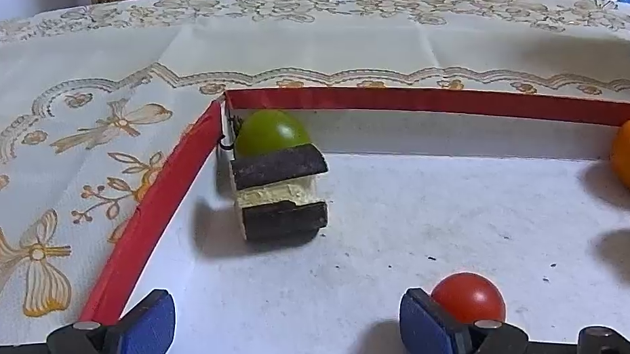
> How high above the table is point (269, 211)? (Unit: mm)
Its height is 23 mm.
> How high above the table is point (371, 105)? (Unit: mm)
Its height is 28 mm.
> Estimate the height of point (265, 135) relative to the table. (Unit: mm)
Its height is 31 mm.
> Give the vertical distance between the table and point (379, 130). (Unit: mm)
Its height is 16 mm.
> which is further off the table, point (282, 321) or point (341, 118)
Point (341, 118) is higher.
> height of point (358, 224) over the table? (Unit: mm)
Its height is 0 mm.
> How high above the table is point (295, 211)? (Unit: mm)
It's 21 mm up.
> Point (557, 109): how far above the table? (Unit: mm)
Its height is 30 mm.
